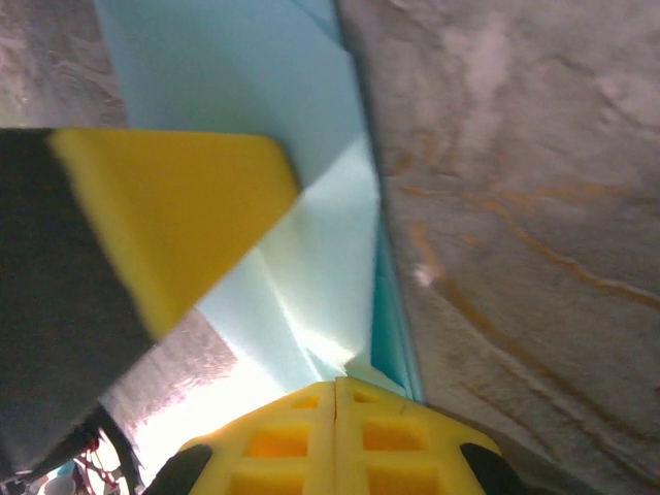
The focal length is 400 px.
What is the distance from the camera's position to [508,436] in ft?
0.223

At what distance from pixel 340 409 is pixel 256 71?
70 millimetres

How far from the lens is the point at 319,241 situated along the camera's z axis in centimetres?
8.6

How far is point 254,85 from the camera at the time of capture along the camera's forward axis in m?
0.086

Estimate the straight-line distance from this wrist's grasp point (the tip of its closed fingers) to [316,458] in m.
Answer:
0.033

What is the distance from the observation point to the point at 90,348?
63 mm

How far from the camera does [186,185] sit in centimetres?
6.7

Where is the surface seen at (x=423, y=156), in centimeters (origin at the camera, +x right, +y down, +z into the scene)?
(1.5, -1.5, 6.4)

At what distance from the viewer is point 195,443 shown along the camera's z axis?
0.214 ft

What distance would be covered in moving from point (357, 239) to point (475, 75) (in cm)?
3.5

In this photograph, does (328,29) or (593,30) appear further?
(328,29)

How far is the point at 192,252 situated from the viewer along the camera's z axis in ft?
0.219

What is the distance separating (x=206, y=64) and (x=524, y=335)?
9.0 centimetres

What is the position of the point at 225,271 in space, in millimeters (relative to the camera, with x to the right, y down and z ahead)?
(-19, 4, 71)

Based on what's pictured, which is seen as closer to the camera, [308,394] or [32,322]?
[32,322]

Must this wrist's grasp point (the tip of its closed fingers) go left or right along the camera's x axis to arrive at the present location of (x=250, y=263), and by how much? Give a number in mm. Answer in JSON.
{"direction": "left", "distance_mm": 23}

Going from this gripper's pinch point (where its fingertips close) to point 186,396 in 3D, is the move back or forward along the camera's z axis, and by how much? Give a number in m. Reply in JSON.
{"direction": "forward", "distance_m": 0.091}

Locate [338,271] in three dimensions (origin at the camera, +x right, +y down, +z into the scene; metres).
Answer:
(0.002, 0.005, 0.084)

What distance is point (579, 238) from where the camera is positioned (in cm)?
5.2

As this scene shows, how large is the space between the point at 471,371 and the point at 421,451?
16mm

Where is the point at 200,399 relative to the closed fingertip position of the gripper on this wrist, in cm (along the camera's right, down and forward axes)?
(-5.7, 3.0, 7.9)

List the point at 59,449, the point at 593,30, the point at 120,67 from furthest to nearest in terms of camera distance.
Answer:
the point at 59,449 → the point at 120,67 → the point at 593,30

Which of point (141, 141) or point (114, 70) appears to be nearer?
point (141, 141)

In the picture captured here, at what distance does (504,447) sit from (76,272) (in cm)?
7.6

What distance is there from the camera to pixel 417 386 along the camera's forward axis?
0.080 m

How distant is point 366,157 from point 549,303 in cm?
3.7

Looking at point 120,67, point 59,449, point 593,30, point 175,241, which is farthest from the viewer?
point 59,449
